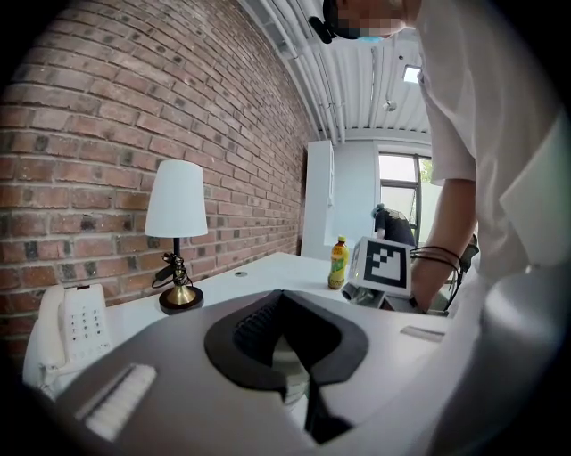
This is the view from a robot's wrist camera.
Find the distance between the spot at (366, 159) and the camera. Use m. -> 2.374
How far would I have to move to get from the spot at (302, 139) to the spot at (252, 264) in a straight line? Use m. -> 1.512
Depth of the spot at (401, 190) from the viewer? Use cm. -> 246.9
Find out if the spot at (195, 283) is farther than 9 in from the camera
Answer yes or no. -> Yes.
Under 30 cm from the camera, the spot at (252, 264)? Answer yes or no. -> No.
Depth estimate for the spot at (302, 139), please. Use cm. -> 144.9
